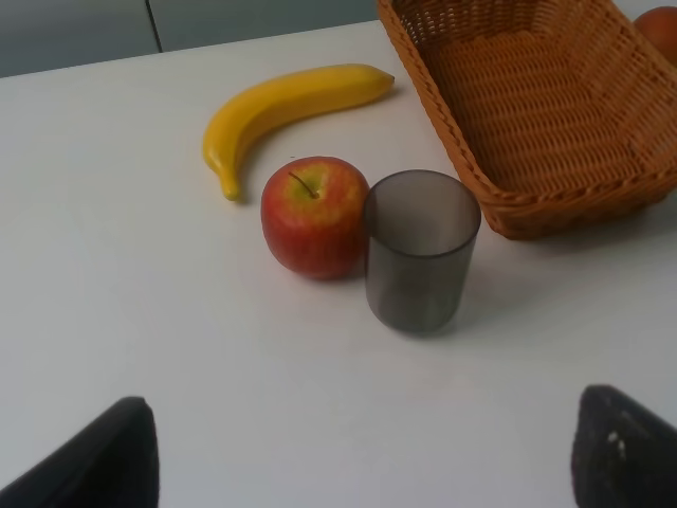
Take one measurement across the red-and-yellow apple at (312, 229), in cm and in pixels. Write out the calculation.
Actual span ≈ 8.3 cm
Edges: (308, 278), (318, 156)
Apparent span = sqrt((318 - 308)^2 + (278 - 156)^2) = 122 px
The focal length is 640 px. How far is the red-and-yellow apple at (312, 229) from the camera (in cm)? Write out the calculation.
Depth = focal length * actual span / apparent span = 640 * 8.3 / 122 = 43.5 cm
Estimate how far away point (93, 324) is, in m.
0.436
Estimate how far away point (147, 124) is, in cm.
55.7
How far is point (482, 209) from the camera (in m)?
0.477
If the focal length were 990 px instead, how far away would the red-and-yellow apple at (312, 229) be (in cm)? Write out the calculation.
Depth = focal length * actual span / apparent span = 990 * 8.3 / 122 = 67.4 cm
